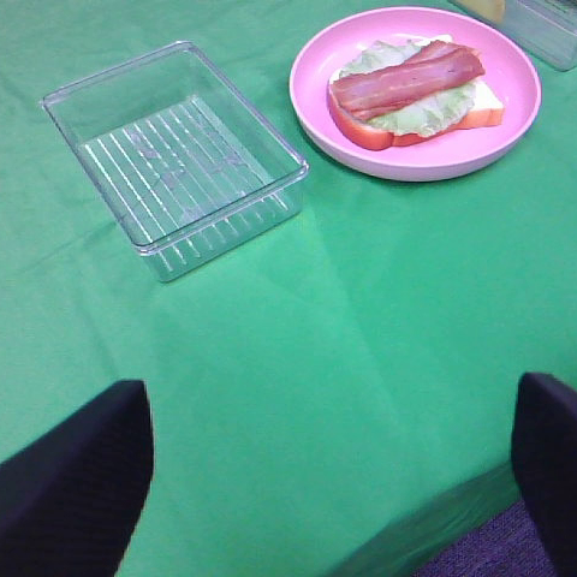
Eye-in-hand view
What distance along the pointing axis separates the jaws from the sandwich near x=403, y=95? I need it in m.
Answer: Roughly 0.406 m.
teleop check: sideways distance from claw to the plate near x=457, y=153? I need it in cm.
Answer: 11.0 cm right or so.
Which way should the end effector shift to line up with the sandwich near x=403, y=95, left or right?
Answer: Looks like right.
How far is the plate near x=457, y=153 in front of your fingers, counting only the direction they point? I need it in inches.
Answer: I'd say 15.3 in.
